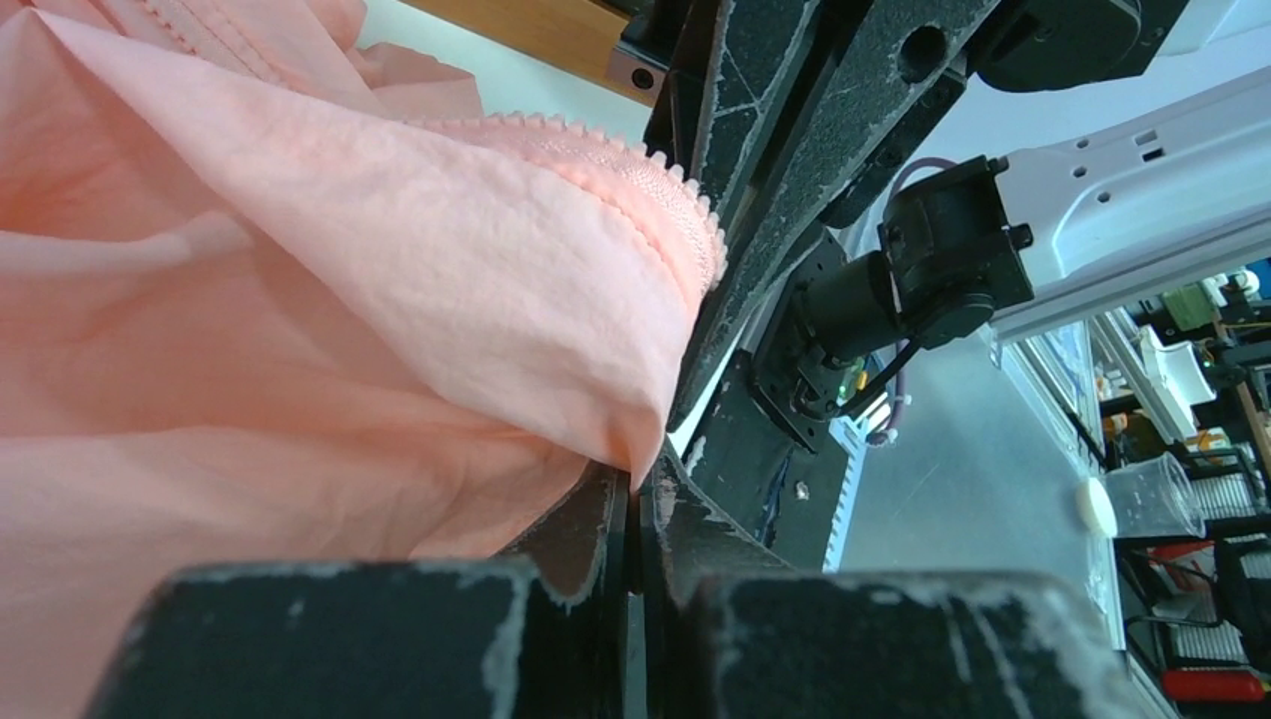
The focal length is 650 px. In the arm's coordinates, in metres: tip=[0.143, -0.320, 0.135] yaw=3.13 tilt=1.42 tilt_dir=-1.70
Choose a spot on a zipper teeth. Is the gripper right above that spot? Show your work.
Zipper teeth: at (712, 255)
Going straight down, the gripper lands at: (424, 540)
Offset right in the picture ~ -0.020 m (measured in the arm's xy plane; from this camera angle, the point appears right of the landing spot)
Offset up in the picture ~ 0.016 m
Picture right, in the arm's axes = (cos(yaw), sin(yaw)) = (cos(3.13), sin(3.13)) = (-1.000, 0.012)
Picture up, in the arm's axes = (-sin(yaw), cos(yaw)) = (-0.012, -1.000)
Move = offset right * picture right + offset up * picture up = -0.020 * (-1.000, 0.012) + 0.016 * (-0.012, -1.000) = (0.020, -0.016) m
Target = tip + move = (0.143, -0.320) + (0.020, -0.016) = (0.163, -0.336) m
Length of the move = sqrt(0.020**2 + (-0.016)**2) = 0.026 m
Lined up (within 0.02 m)? 0.026 >= 0.02, so no
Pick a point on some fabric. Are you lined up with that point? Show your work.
Fabric: at (351, 291)
Going straight down, the gripper lands at: (424, 540)
Offset right in the picture ~ -0.070 m
Offset up in the picture ~ 0.000 m
Picture right, in the arm's axes = (cos(yaw), sin(yaw)) = (cos(3.13), sin(3.13)) = (-1.000, 0.012)
Picture up, in the arm's axes = (-sin(yaw), cos(yaw)) = (-0.012, -1.000)
Move = offset right * picture right + offset up * picture up = -0.070 * (-1.000, 0.012) + 0.000 * (-0.012, -1.000) = (0.070, -0.001) m
Target = tip + move = (0.143, -0.320) + (0.070, -0.001) = (0.213, -0.321) m
Length of the move = sqrt(0.070**2 + (-0.001)**2) = 0.070 m
Lined up (within 0.02 m)? 0.070 >= 0.02, so no
